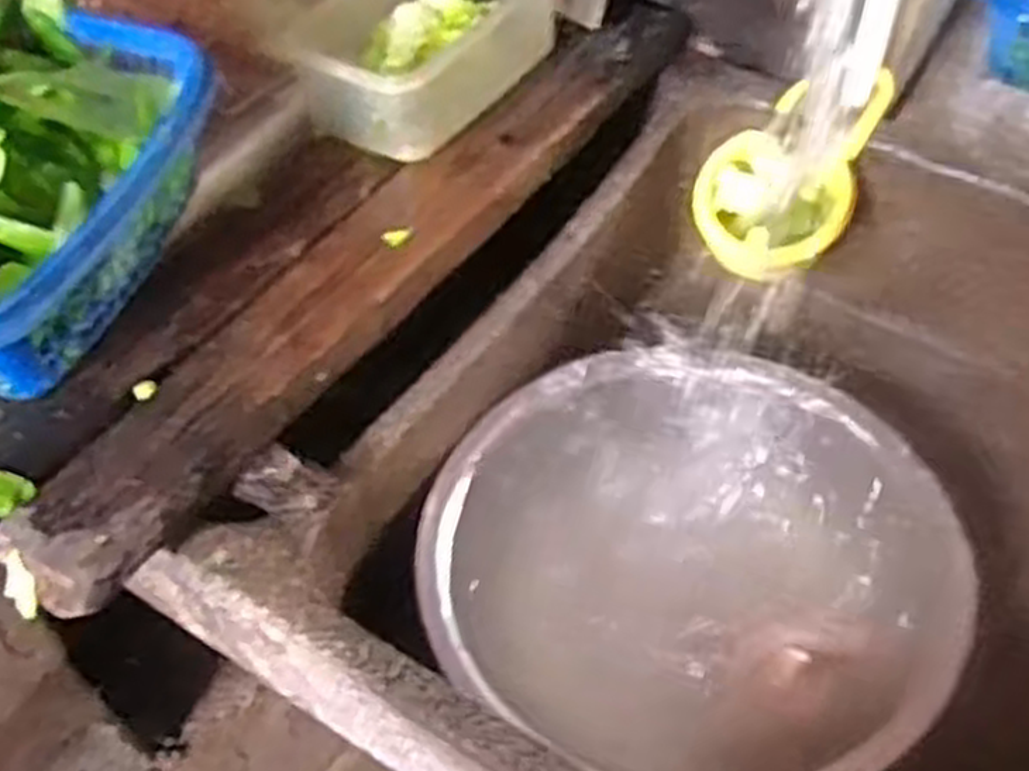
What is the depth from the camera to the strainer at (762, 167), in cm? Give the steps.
Opposite edges: (703, 247), (896, 89)
True span parallel to the image plane: about 18.7 cm
Apparent span = sqrt((896 - 703)^2 + (247 - 89)^2) = 249 px
Focal length: about 1110 px
Depth = focal length * true span / apparent span = 1110 * 18.7 / 249 = 83.4 cm
